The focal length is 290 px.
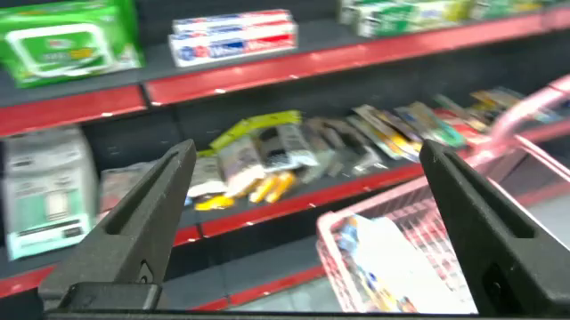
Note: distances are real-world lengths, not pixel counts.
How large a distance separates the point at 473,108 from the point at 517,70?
13.48 inches

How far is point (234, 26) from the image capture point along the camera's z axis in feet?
1.799

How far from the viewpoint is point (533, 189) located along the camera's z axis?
1262 millimetres

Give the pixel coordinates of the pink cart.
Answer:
(374,203)

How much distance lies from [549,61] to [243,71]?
55.02 inches

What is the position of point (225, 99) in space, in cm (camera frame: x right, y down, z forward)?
(-17.1, -19.4, 88.0)

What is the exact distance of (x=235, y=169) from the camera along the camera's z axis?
2.769 feet

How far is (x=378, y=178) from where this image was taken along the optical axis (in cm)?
89.4

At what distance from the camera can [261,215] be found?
823mm

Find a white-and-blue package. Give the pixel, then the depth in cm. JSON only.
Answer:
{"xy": [383, 253], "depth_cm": 51.2}

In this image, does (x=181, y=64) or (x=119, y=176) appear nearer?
(x=181, y=64)

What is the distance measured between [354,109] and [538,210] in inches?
42.62

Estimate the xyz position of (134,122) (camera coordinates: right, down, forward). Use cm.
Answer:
(-42.9, -12.0, 84.3)

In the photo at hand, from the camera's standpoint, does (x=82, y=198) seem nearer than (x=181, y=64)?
No

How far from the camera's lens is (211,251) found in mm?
1062

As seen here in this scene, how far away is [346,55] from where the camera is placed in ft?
1.852

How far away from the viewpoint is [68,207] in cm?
75.1

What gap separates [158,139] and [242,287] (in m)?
0.597

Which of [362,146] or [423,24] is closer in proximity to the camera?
[423,24]
